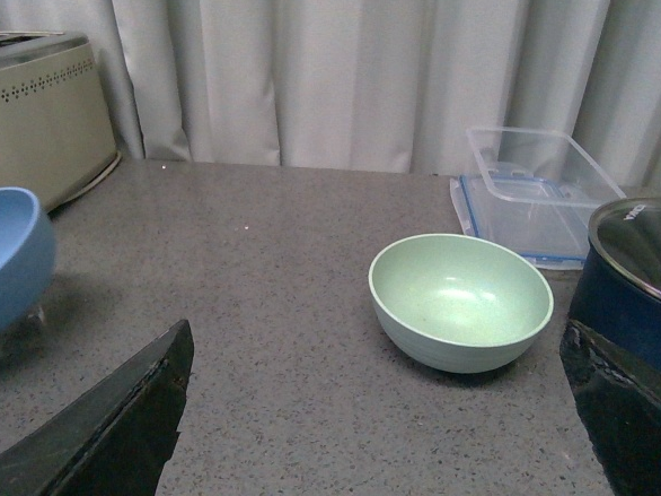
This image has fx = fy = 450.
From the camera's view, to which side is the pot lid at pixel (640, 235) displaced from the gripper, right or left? Right.
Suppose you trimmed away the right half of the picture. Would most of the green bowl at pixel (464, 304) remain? No.
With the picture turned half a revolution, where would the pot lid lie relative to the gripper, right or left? Left.
